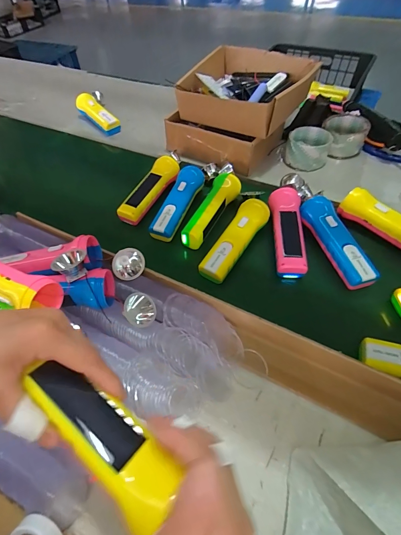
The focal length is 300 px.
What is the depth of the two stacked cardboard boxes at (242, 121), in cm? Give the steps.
Edge pixels: (175, 84), (288, 119)
Physical size ≈ 24.7 cm
Size in pixels = √((288 − 175)² + (119 − 84)²) = 118 px
Distance = focal length × physical size ÷ size in pixels = 300 × 24.7 ÷ 118 = 62.8 cm
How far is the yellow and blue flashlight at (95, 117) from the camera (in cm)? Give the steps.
Edge pixels: (77, 95), (117, 133)
Physical size ≈ 14.0 cm
Size in pixels = √((117 − 77)² + (133 − 95)²) = 55 px
Distance = focal length × physical size ÷ size in pixels = 300 × 14.0 ÷ 55 = 76.4 cm
